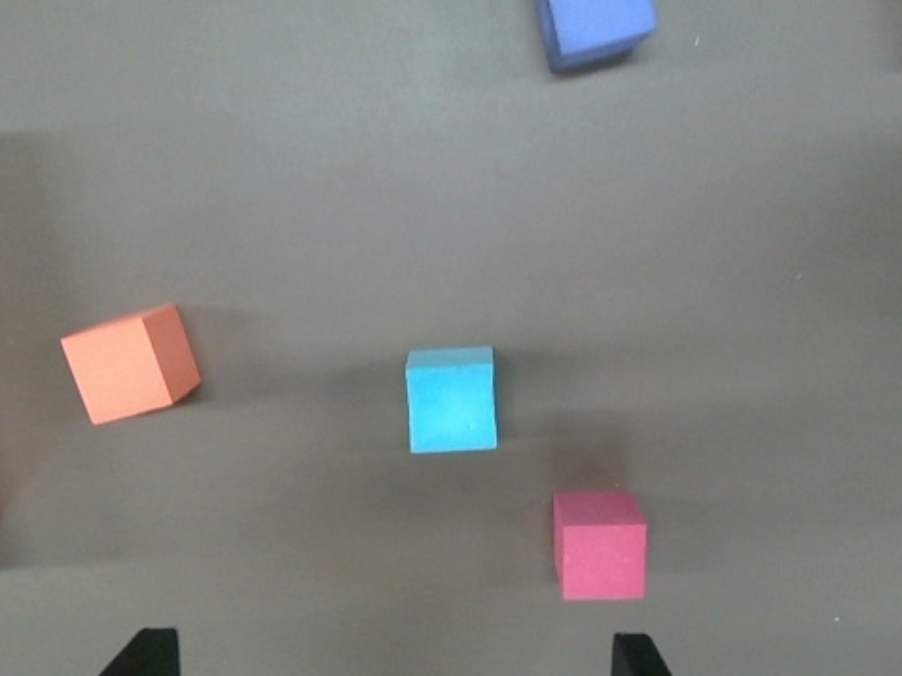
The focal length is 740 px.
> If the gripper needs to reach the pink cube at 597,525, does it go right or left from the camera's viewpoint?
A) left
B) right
B
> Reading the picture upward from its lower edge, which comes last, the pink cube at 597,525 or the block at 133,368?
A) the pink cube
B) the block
B
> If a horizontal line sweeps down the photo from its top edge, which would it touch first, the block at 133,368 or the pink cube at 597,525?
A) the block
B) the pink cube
A
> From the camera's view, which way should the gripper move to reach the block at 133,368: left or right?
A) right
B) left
B
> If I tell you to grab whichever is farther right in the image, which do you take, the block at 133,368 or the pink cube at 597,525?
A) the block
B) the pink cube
B
